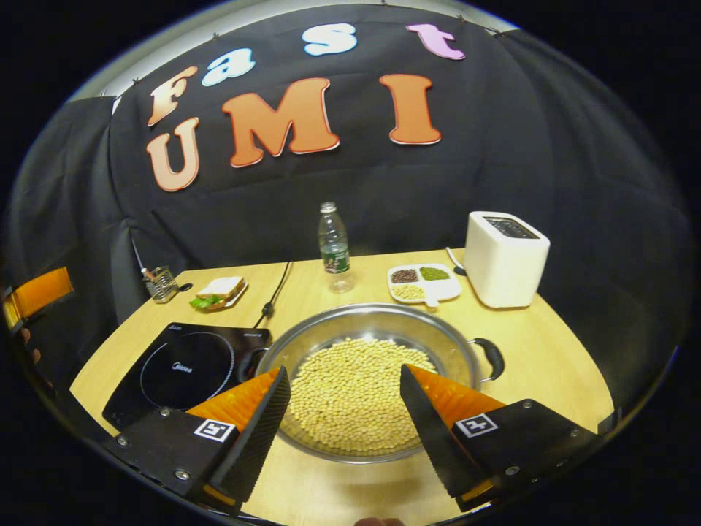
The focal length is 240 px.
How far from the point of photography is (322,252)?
1.700ft

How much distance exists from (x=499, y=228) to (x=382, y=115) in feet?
1.695

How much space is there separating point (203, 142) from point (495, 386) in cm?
107.9

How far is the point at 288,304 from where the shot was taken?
511 millimetres

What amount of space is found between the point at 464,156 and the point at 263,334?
2.596ft

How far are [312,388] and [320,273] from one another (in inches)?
15.34

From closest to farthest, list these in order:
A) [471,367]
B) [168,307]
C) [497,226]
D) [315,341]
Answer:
[471,367]
[315,341]
[497,226]
[168,307]

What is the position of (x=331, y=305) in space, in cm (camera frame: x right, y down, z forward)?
(-4.2, 10.5, 50.0)

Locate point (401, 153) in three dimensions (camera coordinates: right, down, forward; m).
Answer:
(0.163, -0.387, 0.642)

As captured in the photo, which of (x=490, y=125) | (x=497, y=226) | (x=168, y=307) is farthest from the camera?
(x=490, y=125)

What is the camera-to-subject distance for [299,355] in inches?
12.75

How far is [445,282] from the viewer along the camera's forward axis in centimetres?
50.5

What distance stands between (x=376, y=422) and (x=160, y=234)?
1.094 m

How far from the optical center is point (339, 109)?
1.904ft

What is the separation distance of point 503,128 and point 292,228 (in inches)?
34.38

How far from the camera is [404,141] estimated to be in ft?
2.047

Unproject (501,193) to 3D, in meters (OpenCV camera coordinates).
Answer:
(0.537, -0.279, 0.672)

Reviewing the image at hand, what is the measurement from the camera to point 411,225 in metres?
0.748

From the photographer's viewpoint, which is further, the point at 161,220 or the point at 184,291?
the point at 161,220

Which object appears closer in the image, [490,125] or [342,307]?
[342,307]

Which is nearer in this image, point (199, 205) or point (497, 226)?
point (497, 226)

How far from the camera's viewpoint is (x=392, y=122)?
0.597 metres

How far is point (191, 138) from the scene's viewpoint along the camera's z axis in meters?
0.602
